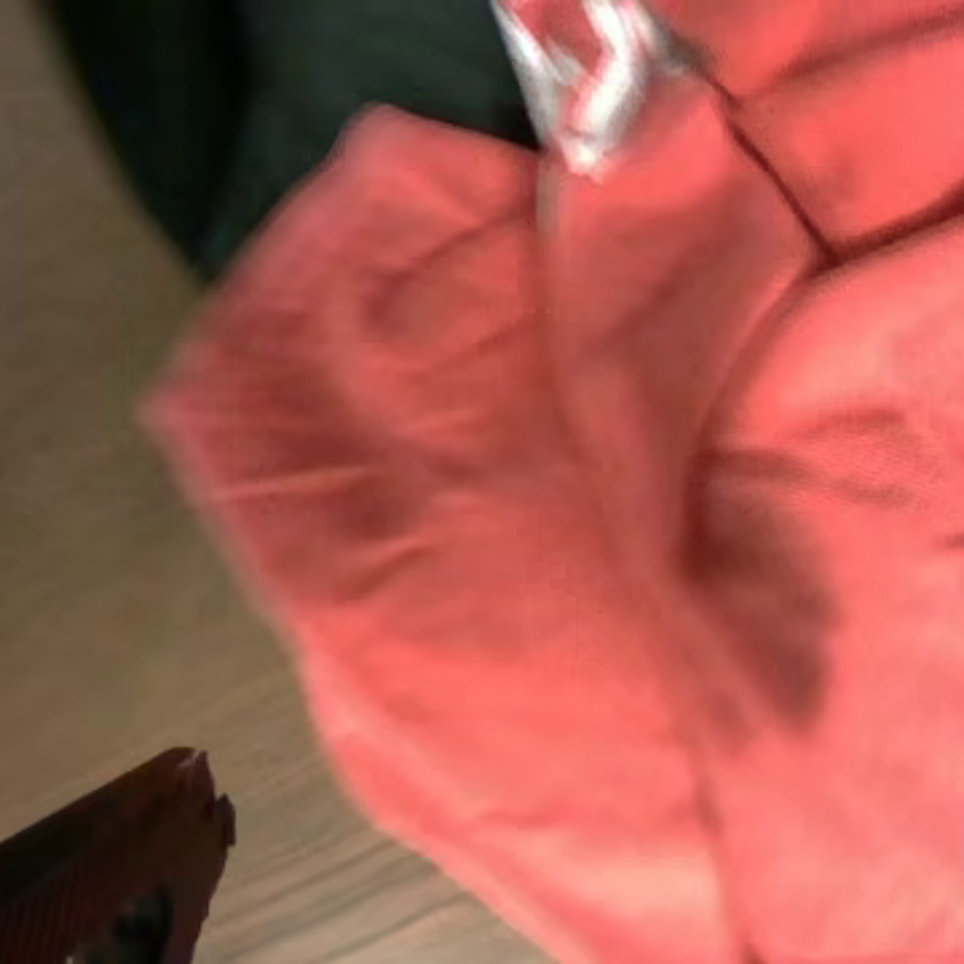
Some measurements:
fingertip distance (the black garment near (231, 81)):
16.6 centimeters
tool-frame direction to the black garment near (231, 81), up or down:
up
